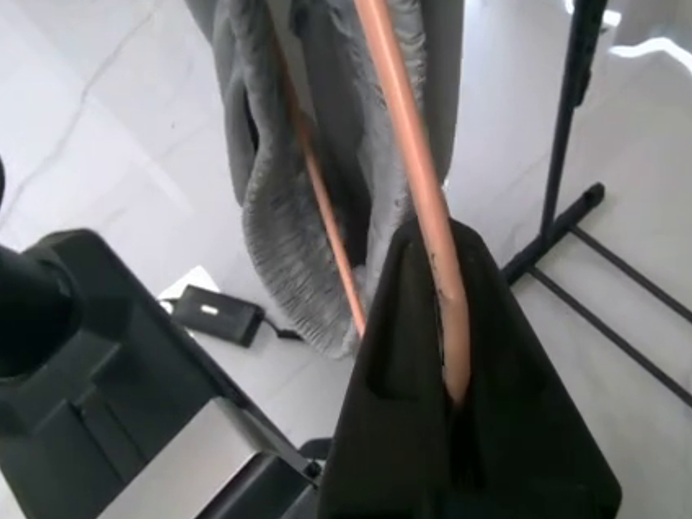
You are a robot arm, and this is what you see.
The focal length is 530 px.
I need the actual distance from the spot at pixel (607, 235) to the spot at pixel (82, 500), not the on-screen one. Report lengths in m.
1.142 meters
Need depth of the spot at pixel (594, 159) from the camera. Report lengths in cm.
125.8 centimeters
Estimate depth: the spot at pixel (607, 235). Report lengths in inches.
45.9 inches
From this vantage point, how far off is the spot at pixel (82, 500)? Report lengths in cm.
36.0 centimeters
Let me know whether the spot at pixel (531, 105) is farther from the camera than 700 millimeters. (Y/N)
Y
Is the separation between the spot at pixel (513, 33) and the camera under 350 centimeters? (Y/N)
Y
